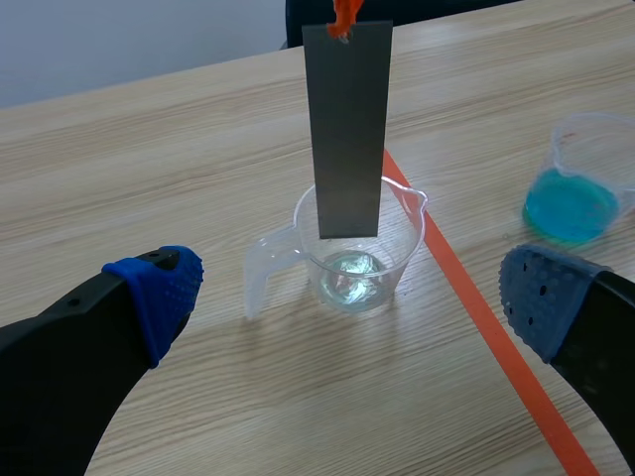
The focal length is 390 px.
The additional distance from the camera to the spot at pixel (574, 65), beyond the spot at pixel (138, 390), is 9.0 inches.
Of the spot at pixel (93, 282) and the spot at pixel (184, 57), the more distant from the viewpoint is the spot at pixel (184, 57).
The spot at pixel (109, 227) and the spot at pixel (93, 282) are 13.8 inches apart.
